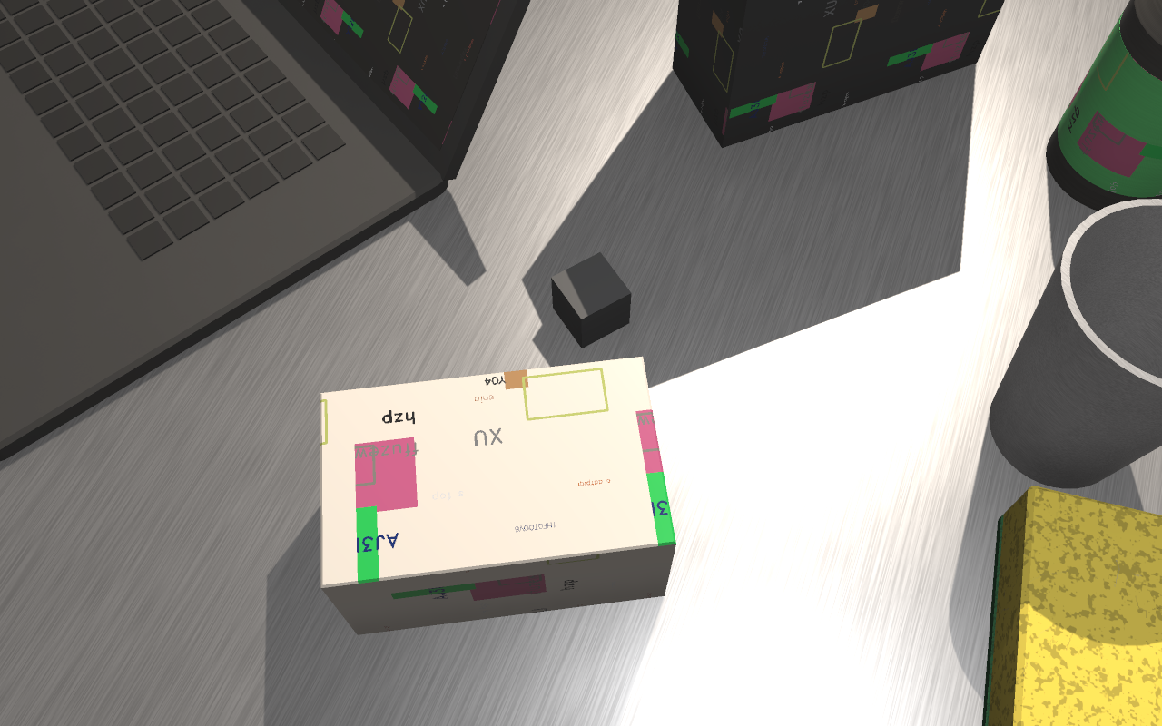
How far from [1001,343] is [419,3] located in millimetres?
312

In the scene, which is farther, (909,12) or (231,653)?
(909,12)

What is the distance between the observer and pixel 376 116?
1.707ft

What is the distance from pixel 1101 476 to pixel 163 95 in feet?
1.561

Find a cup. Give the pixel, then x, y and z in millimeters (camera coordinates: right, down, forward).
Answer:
(1070, 375), at (173, 4, 364)

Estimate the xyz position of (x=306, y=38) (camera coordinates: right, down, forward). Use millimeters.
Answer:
(-146, -172, 547)

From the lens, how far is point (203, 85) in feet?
1.743

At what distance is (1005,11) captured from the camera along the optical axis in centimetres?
57.0

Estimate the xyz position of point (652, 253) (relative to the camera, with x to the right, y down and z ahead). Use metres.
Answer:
(0.034, -0.052, 0.493)

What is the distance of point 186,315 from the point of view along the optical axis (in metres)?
0.464

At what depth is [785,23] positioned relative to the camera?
1.518 ft

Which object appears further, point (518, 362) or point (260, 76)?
point (260, 76)

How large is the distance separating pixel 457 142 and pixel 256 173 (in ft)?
0.332

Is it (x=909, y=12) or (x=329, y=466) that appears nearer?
(x=329, y=466)

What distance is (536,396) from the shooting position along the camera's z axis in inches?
15.13

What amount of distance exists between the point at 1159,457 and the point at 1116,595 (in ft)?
0.311

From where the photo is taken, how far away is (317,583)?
0.416m

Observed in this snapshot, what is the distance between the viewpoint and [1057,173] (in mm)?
510
